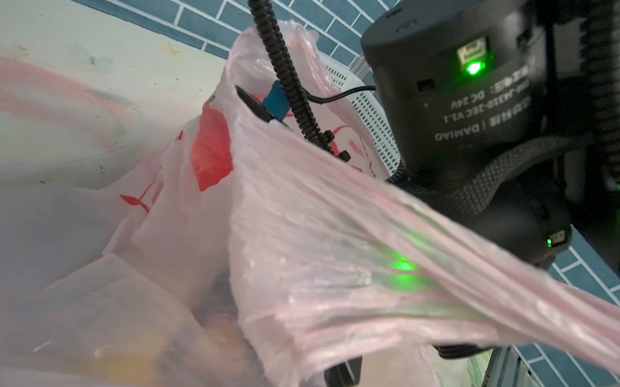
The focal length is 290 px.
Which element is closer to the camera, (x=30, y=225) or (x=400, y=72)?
(x=400, y=72)

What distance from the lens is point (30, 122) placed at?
0.906ft

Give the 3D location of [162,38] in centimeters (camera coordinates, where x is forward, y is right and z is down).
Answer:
(49.7, -24.1, -23.9)

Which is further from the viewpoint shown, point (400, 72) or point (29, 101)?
point (29, 101)

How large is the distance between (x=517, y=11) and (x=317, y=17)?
0.664m

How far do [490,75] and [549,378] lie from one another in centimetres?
77.4

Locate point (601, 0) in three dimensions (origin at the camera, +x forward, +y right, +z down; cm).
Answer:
(6.5, 6.6, -4.1)

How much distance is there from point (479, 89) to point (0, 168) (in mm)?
330

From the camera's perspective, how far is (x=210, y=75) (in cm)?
52.2

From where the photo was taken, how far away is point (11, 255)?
21.1cm

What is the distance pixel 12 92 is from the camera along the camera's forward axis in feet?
0.934

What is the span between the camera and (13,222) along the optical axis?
8.78 inches

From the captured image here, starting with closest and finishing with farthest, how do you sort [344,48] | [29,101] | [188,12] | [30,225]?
[30,225], [29,101], [188,12], [344,48]

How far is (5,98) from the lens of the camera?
0.907ft

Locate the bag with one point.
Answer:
[364, 244]

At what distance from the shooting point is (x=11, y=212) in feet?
0.740

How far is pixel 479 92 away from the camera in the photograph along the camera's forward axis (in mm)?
81

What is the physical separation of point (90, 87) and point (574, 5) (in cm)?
42.0
